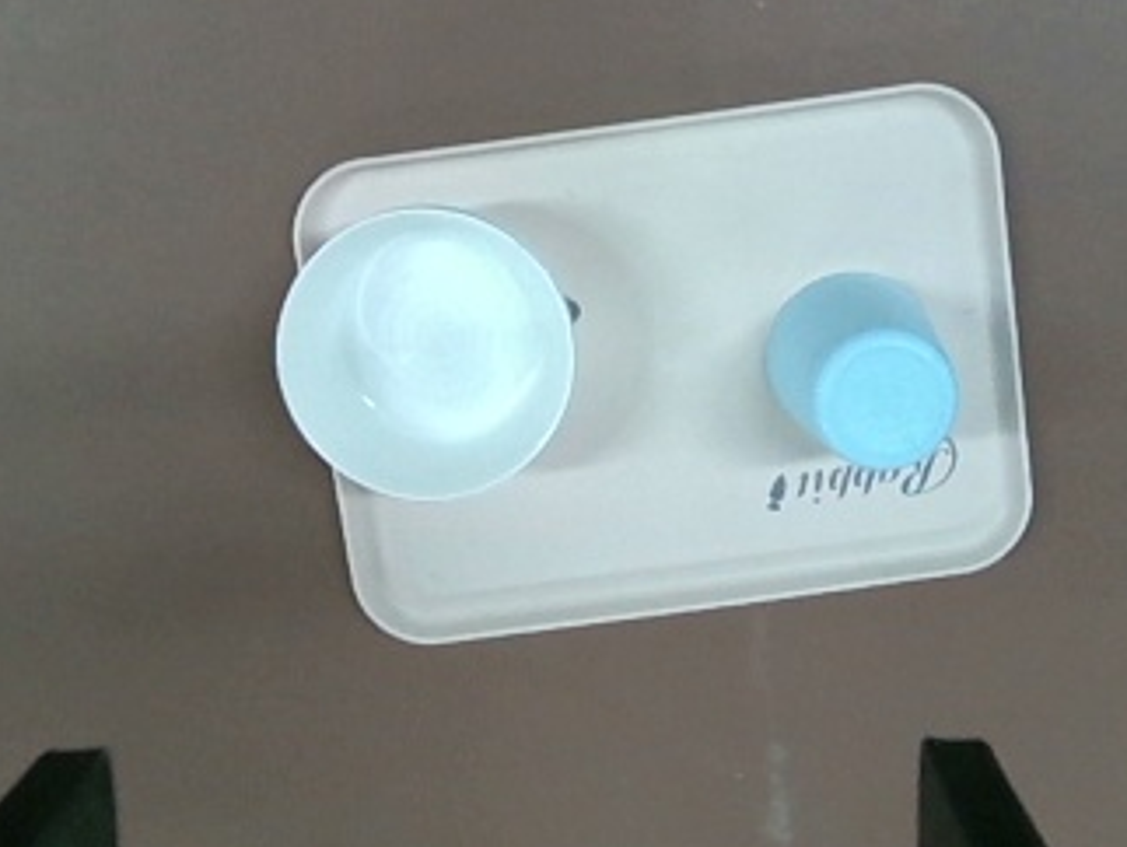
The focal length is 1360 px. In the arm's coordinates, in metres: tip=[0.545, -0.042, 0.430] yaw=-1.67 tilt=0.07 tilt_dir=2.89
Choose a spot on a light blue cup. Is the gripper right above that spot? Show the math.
Light blue cup: at (862, 372)
Where the gripper would land: (596, 243)
Gap right in the image ≈ 0.102 m
Gap up in the image ≈ -0.039 m
Image right, in the arm's axes = (cos(yaw), sin(yaw)) = (cos(-1.67), sin(-1.67)) = (-0.099, -0.995)
Image up, in the arm's axes = (-sin(yaw), cos(yaw)) = (0.995, -0.099)
Move = gap right · image right + gap up · image up = 0.102 · (-0.099, -0.995) + (-0.039) · (0.995, -0.099) = (-0.049, -0.098) m
New position = tip + move = (0.545, -0.042) + (-0.049, -0.098) = (0.496, -0.140) m
Distance to move = √((-0.049)² + (-0.098)²) = 0.110 m
Lined up (within 0.02 m)? 0.110 ≥ 0.02, so no
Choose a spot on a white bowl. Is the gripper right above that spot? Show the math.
White bowl: at (428, 358)
Where the gripper would land: (596, 243)
Gap right in the image ≈ -0.073 m
Gap up in the image ≈ -0.046 m
Image right, in the arm's axes = (cos(yaw), sin(yaw)) = (cos(-1.67), sin(-1.67)) = (-0.099, -0.995)
Image up, in the arm's axes = (-sin(yaw), cos(yaw)) = (0.995, -0.099)
Move = gap right · image right + gap up · image up = -0.073 · (-0.099, -0.995) + (-0.046) · (0.995, -0.099) = (-0.039, 0.077) m
New position = tip + move = (0.545, -0.042) + (-0.039, 0.077) = (0.506, 0.035) m
Distance to move = √((-0.039)² + 0.077²) = 0.086 m
Lined up (within 0.02 m)? 0.086 ≥ 0.02, so no
